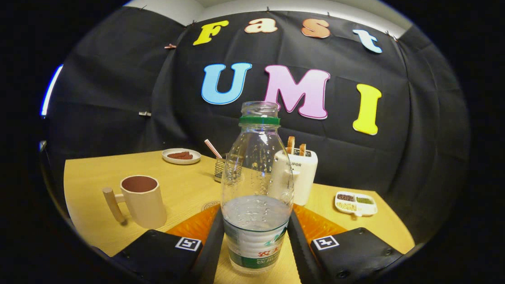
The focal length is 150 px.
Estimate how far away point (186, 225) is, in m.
0.090
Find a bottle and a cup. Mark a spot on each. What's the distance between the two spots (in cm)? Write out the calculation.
Bottle: at (258, 188), depth ≈ 9.8 cm
Cup: at (141, 195), depth ≈ 18.4 cm
Difference across the image ≈ 21.5 cm
Depth difference = 18.4 − 9.8 = 8.6 cm
Straight-line distance = √(difference across the image² + depth difference²) = √(21.5² + 8.6²) = 23.2 cm
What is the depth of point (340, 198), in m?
0.413
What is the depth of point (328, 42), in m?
0.599
